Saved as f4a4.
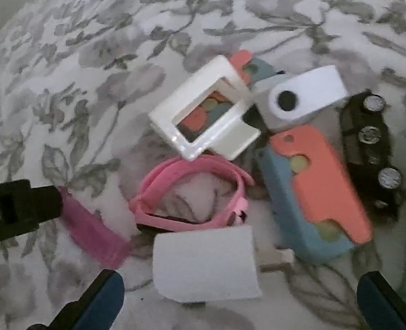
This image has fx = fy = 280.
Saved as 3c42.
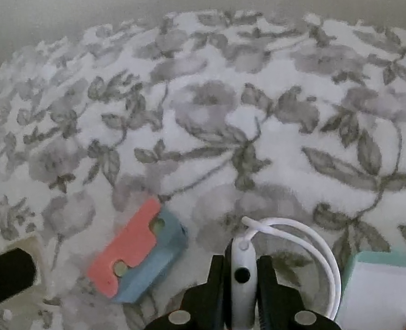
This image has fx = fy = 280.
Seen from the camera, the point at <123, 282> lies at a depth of 16.1 cm.
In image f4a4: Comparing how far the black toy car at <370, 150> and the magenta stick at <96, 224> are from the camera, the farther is the magenta stick.
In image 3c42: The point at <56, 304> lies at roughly 18.2 cm from the camera.
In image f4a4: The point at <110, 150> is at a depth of 20.1 cm.
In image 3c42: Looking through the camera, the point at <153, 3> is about 43.1 cm away.
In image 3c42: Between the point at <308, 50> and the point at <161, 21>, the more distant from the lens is the point at <161, 21>.
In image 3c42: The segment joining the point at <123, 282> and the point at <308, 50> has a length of 27.3 cm.
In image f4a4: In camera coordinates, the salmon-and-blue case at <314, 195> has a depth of 12.6 cm.
